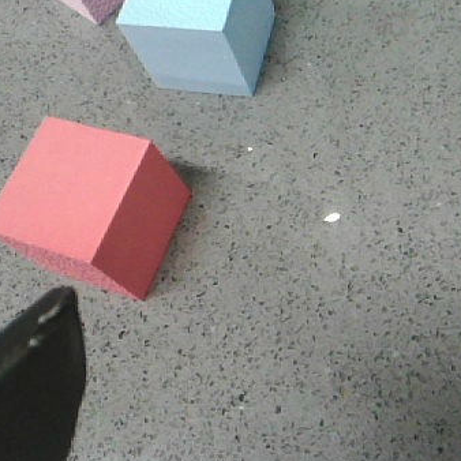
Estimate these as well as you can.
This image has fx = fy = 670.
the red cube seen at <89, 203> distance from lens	12 inches.
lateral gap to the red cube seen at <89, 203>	Left 3 inches.
